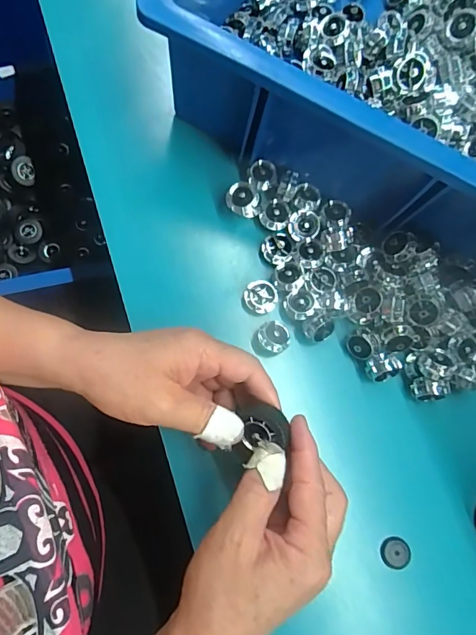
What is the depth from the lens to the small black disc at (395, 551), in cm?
31.7
